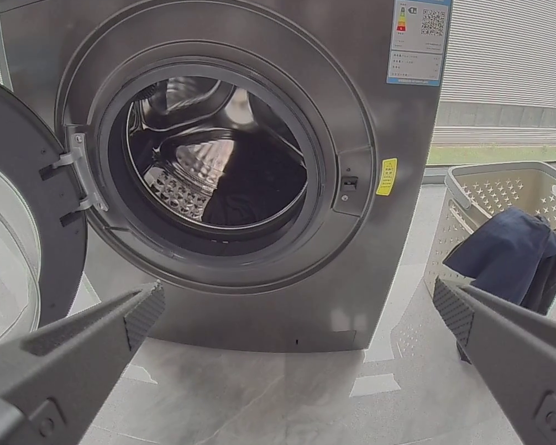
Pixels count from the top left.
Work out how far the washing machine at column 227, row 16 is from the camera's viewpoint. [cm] 24.1 cm.
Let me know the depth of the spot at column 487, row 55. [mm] Roughly 868 mm from the viewpoint.
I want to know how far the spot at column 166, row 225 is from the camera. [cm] Somewhere near 49.1 cm.
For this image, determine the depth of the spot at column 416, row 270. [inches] 32.7 in, roughly.
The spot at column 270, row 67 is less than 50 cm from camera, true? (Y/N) Y.
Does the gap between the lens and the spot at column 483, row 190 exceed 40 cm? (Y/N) Y.
